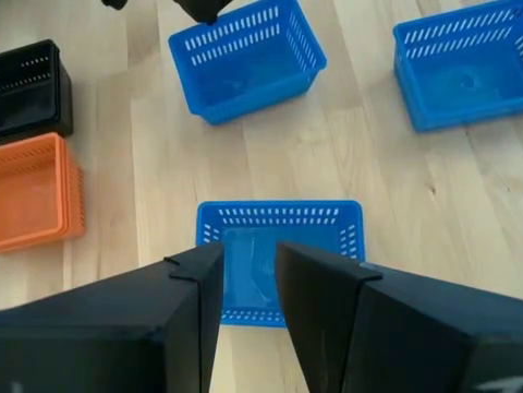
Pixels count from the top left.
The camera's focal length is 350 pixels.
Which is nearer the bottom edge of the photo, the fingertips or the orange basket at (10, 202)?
The fingertips are nearer the bottom of the photo than the orange basket at (10, 202).
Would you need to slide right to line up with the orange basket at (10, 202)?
no
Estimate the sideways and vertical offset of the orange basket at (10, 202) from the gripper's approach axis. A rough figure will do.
It's 0.27 m to the left and 0.10 m down.
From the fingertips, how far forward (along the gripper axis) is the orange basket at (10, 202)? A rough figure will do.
The orange basket at (10, 202): 0.32 m.
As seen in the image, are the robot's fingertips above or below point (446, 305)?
In the image, the robot's fingertips are above point (446, 305).
